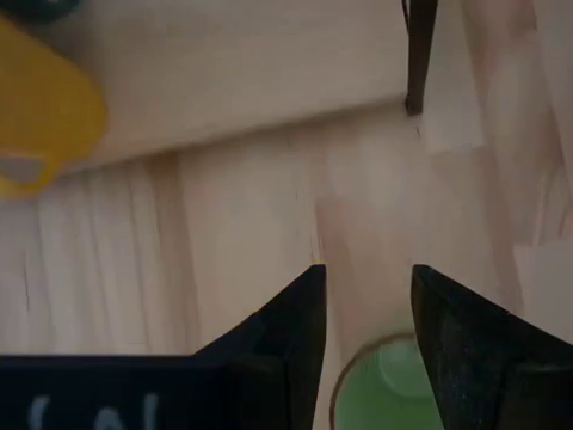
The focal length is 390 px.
Where do I need to move, side to side and up and down, to be pointing at the yellow mug at x=31, y=115?
19.5 centimeters to the left and 3.6 centimeters up

If the hand keeps moving straight where it points, how far until the fingertips are level with the yellow mug at x=31, y=115?
13.9 centimeters

